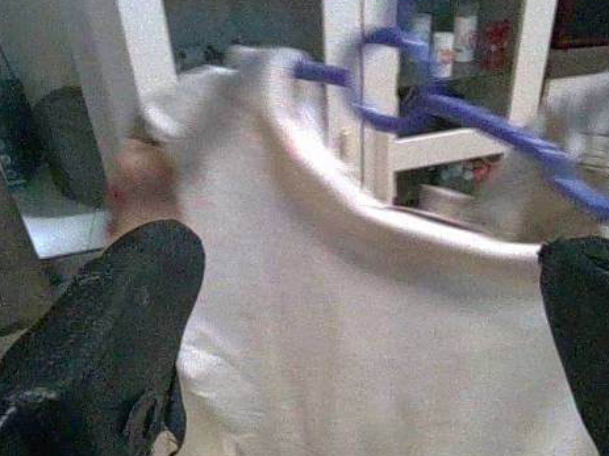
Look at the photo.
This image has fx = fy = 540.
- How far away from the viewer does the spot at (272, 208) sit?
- Around 284mm.
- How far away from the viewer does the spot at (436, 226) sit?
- Around 211mm.
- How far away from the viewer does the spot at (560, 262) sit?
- Around 90mm.
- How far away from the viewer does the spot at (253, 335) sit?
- Around 346mm.
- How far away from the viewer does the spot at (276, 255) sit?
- Around 299mm.
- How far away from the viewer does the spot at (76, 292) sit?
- Around 73mm.
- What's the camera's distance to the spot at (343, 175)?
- Around 243mm.
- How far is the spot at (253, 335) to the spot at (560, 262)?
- Around 275mm.
